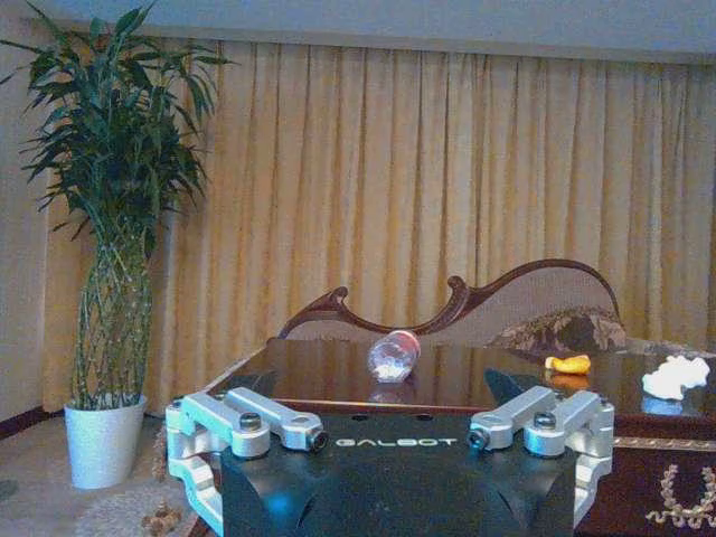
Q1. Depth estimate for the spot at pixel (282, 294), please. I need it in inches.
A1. 106.4 in.

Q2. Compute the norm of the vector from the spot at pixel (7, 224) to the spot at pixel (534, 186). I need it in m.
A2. 3.022 m.

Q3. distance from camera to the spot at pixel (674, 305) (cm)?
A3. 275.9 cm.

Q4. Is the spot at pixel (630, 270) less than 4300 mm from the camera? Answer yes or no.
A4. Yes.

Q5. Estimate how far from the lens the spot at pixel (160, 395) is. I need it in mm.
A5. 2634 mm.

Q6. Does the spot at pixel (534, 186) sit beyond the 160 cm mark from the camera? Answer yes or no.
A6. Yes.

